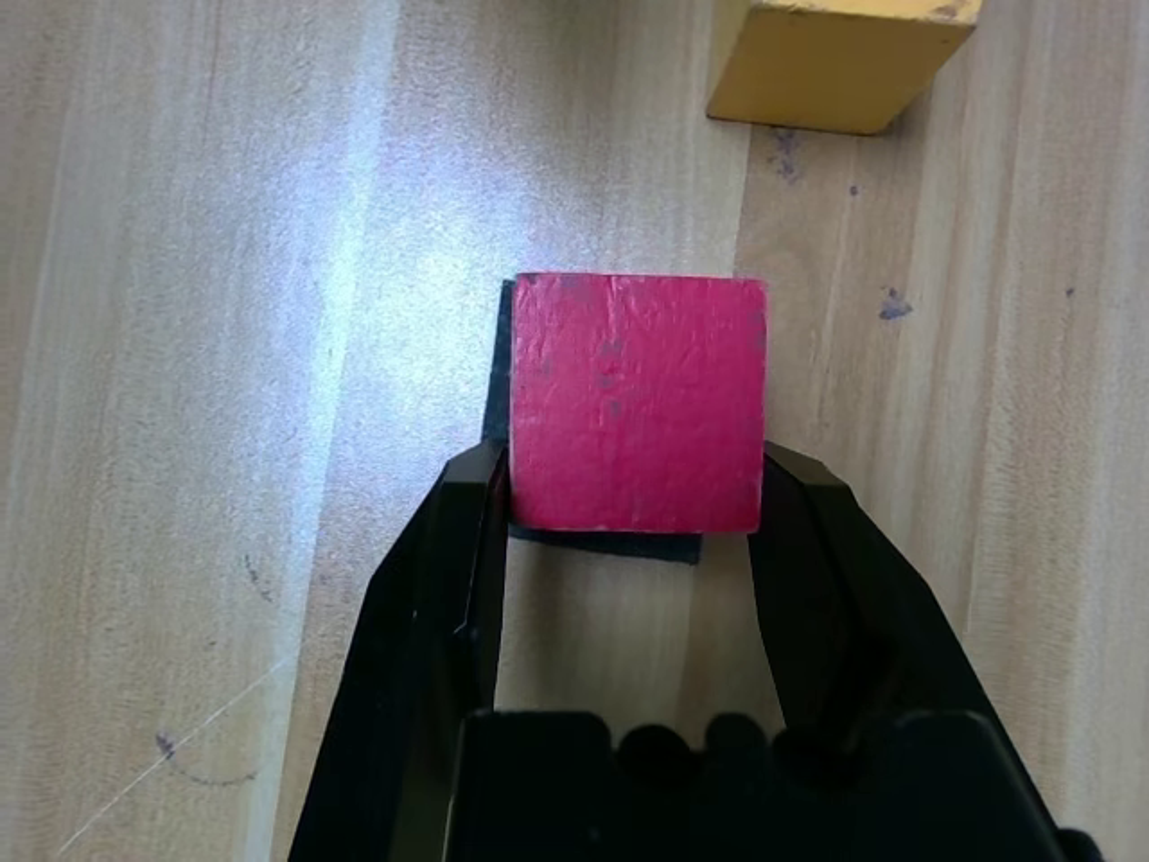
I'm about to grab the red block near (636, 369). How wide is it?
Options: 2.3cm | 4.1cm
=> 4.1cm
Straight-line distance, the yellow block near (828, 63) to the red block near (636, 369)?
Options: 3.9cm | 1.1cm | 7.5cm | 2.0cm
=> 7.5cm
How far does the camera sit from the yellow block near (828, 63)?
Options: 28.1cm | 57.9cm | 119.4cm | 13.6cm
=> 13.6cm
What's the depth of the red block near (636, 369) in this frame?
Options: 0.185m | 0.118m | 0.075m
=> 0.118m
